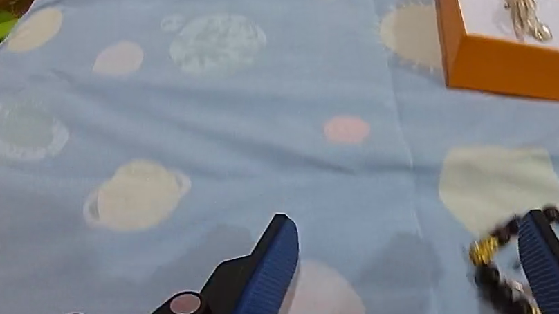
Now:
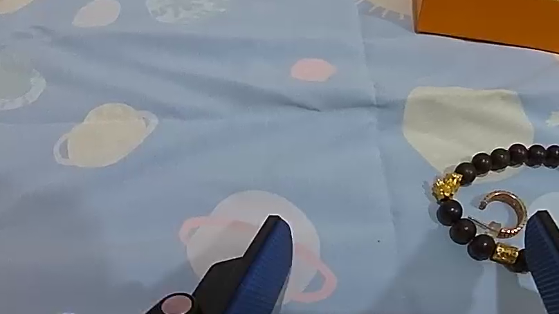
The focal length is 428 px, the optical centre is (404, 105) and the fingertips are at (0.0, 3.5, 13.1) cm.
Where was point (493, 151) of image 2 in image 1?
[527, 213]
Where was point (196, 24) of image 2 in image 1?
[223, 76]
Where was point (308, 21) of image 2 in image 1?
[338, 76]
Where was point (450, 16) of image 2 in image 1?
[481, 72]
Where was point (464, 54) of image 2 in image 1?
[494, 110]
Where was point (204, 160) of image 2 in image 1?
[242, 225]
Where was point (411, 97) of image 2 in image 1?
[447, 160]
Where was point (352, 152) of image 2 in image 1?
[391, 217]
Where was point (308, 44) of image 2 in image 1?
[339, 100]
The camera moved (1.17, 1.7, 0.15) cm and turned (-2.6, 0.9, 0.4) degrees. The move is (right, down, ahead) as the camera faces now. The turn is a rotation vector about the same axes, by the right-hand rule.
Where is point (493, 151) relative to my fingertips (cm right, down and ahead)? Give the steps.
In image 1: (527, 213)
Lens distortion: too large to triangulate
Depth by eye: about 15.9 cm
Right of the camera = (x - centre x) * depth / focal length = (493 - 404) * 15.9 / 428 = 3.3 cm
Down from the camera = (y - centre y) * depth / focal length = (151 - 105) * 15.9 / 428 = 1.7 cm
From the fingertips = (right, down, depth) - fingertips = (3.3, 1.7, 15.9) - (0.0, 3.5, 13.1) = (3.3, -1.8, 2.8) cm
Is that point where the fingertips would close? no
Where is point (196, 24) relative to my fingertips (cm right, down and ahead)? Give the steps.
In image 1: (223, 76)
Lens distortion: too large to triangulate
Depth by eye: about 18.5 cm
Right of the camera: about -10.0 cm
Down from the camera: about -3.9 cm
From the fingertips = (right, down, depth) - fingertips = (-10.0, -3.9, 18.5) - (0.0, 3.5, 13.1) = (-10.0, -7.4, 5.4) cm
Is that point where the fingertips would close? no
